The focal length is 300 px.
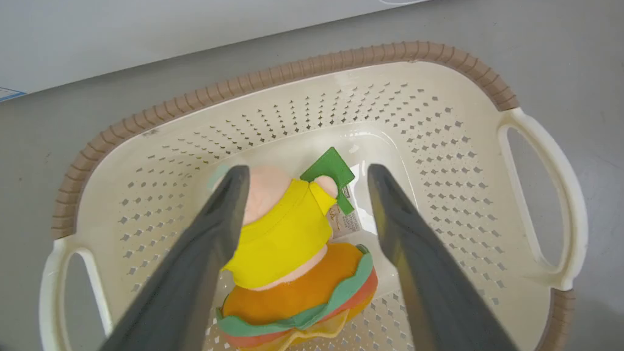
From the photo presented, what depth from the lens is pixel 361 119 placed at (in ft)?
1.038

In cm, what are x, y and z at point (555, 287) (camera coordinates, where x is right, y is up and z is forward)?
(15.6, -7.2, 19.0)

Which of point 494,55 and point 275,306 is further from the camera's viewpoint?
point 494,55

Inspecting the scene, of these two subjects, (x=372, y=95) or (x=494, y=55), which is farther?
(x=494, y=55)

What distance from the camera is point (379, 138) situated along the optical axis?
0.335 metres

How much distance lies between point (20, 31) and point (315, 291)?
30.0 cm

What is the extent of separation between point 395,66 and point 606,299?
0.396m

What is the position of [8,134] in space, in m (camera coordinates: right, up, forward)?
(-0.365, 0.048, 0.342)

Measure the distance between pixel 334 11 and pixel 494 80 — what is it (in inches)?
6.58

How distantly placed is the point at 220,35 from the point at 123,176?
0.533 ft

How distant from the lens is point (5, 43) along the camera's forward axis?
0.219 m

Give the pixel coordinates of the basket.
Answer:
(293, 66)

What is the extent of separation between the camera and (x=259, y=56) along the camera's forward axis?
33.2 cm

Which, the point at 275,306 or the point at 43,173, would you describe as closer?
the point at 275,306

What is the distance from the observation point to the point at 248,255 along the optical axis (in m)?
0.242

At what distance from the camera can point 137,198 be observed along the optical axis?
0.238 m

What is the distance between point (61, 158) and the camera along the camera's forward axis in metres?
0.343

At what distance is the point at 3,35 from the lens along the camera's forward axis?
0.209m
